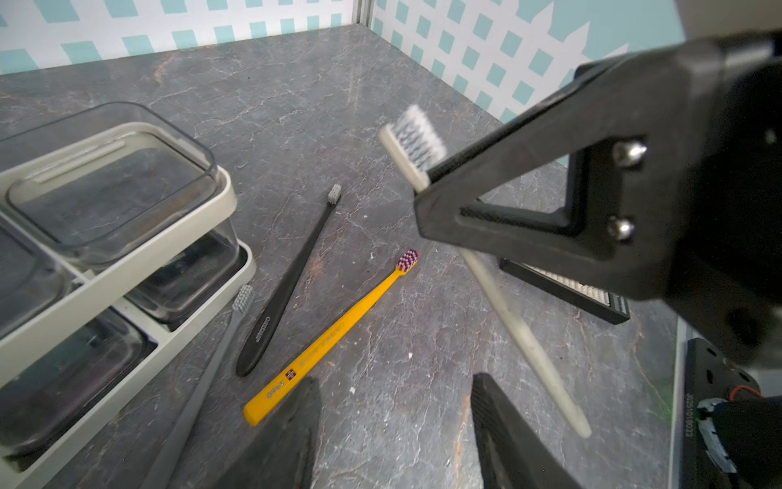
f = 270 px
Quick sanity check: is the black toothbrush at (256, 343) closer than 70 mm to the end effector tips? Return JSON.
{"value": false}
